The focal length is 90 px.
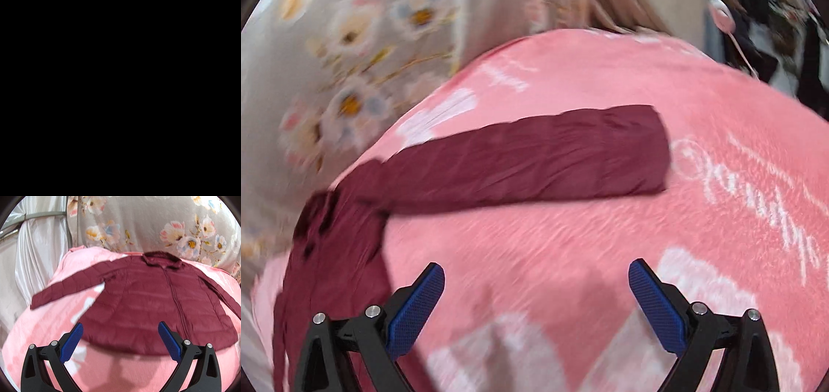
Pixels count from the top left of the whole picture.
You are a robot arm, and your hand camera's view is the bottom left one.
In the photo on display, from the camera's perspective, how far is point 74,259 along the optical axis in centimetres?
46.6

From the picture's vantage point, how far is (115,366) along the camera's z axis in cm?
14.8

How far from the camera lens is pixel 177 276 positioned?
366 millimetres

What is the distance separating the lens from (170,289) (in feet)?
0.968

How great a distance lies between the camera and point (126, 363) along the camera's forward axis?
0.151 m

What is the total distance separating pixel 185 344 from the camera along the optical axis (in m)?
0.059

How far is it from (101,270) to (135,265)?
0.172 metres

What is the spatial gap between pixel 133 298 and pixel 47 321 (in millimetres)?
291

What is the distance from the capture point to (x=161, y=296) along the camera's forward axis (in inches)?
10.61

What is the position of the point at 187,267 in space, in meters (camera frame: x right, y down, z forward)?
(0.367, -0.166, 0.400)

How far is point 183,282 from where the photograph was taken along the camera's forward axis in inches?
12.76

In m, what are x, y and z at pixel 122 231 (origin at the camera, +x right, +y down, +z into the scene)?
(0.008, -0.449, 0.521)

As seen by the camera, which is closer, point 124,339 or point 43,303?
point 124,339

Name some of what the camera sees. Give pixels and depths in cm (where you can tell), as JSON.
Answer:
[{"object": "white curtain", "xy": [37, 248]}, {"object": "maroon quilted jacket", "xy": [150, 304], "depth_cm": 24.7}, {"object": "grey floral fabric", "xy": [150, 226], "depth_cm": 44.1}, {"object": "pink blanket", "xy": [45, 331], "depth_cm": 19.6}]

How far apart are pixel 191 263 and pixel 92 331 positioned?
74.9 cm

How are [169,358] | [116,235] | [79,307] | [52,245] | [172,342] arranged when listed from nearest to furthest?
[172,342]
[169,358]
[79,307]
[52,245]
[116,235]

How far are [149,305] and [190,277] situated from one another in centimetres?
30.9
